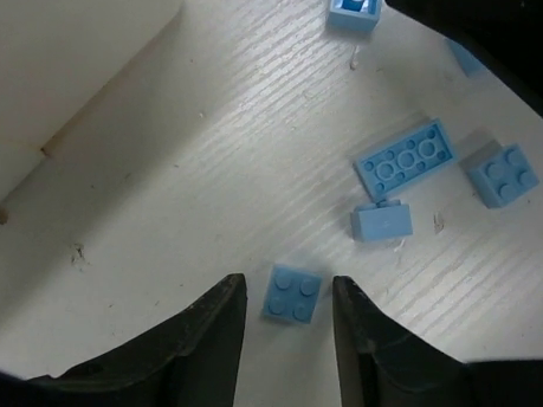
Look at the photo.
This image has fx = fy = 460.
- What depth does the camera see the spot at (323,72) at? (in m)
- Approx. 0.156 m
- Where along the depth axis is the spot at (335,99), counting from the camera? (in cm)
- Approx. 15.6 cm
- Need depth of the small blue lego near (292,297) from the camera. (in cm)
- Approx. 14.7 cm
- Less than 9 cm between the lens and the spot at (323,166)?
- No
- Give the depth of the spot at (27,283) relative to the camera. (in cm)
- Approx. 15.4 cm
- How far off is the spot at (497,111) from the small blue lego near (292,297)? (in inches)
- Approx. 3.7 in
